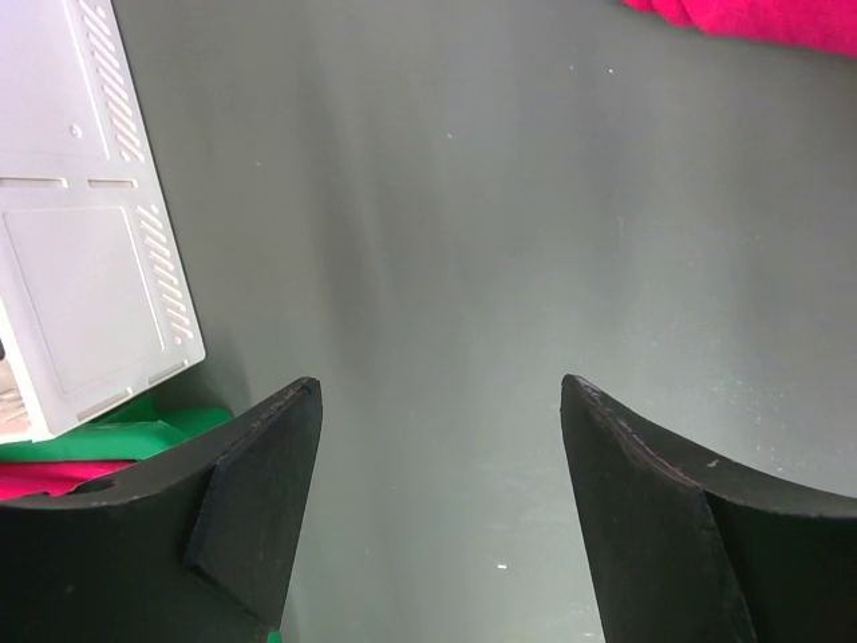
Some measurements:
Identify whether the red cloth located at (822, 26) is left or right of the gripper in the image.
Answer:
right
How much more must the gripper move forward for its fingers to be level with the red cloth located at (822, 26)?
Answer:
10.8 cm
